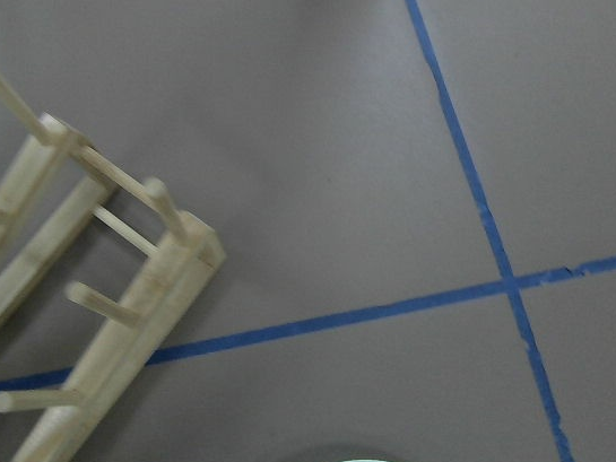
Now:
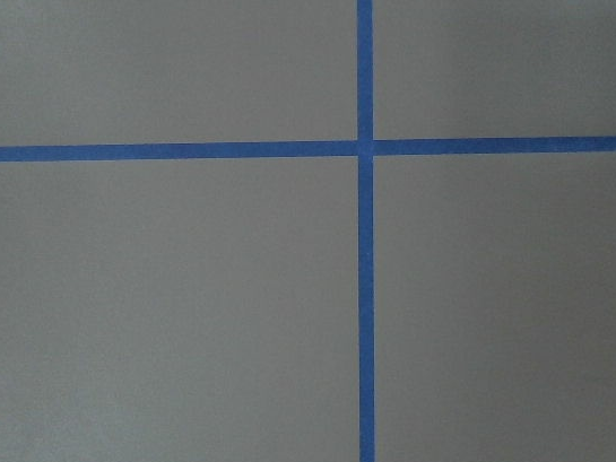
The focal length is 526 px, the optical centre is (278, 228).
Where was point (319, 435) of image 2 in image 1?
out of view
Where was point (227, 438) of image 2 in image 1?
out of view
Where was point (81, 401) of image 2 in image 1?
out of view
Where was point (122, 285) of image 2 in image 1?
out of view
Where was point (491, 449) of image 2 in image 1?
out of view
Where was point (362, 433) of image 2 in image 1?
out of view
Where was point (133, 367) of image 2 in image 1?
out of view
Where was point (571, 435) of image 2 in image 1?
out of view
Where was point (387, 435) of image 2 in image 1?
out of view
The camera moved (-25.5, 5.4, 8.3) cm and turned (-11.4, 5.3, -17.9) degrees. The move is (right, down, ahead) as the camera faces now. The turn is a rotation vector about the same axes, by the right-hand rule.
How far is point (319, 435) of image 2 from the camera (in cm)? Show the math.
Match in image 1: out of view, so can't triangulate
Estimated depth ~ 34.2 cm
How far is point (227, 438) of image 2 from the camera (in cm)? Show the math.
Match in image 1: out of view, so can't triangulate
Estimated depth ~ 34.4 cm
